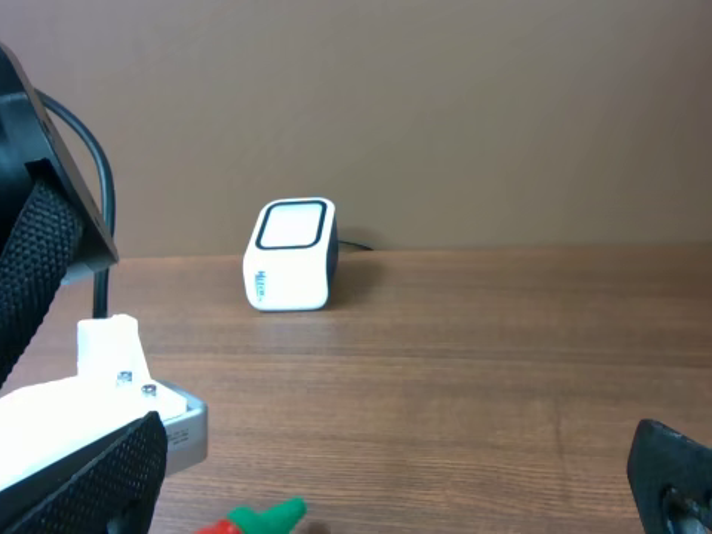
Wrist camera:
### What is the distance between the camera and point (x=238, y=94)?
Approximately 591 millimeters

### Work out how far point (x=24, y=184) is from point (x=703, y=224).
Approximately 664 millimeters

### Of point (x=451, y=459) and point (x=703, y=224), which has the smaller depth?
Point (x=451, y=459)

